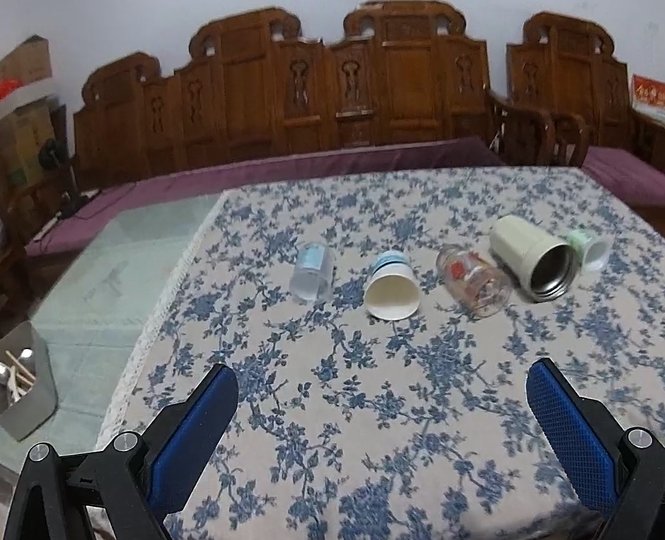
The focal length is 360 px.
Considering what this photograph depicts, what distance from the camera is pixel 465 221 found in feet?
2.114

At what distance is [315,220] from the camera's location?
71.0 centimetres

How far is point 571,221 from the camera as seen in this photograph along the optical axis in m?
0.600

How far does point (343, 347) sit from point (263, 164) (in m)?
1.129

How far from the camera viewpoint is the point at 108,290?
62.0 centimetres

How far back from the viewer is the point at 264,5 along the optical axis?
4.050 ft

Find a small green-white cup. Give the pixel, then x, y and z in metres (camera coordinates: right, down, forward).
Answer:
[589,247], at (0.392, -0.035, 0.448)

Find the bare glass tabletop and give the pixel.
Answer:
[110, 287]

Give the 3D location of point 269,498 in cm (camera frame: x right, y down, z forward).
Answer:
(-6.7, 21.6, 28.7)

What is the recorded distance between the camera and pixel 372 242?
61.8 cm

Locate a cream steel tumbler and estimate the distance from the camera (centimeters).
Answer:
(533, 256), 41.0 centimeters

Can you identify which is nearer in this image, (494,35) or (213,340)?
(213,340)

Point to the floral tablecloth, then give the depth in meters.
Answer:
[384, 421], 0.344 meters

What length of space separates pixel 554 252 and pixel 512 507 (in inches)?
14.32

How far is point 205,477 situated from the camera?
0.308m

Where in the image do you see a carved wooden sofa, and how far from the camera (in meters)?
[326, 100], 1.395 meters

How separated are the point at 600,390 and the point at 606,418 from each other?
347 millimetres

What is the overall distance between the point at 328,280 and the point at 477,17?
1.448 m

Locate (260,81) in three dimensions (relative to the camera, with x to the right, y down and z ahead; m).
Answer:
(-0.335, -0.805, 1.379)

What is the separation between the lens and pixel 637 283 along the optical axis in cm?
42.7

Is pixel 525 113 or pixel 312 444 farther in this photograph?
pixel 525 113

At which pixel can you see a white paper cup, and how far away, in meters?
(392,289), 0.444 meters
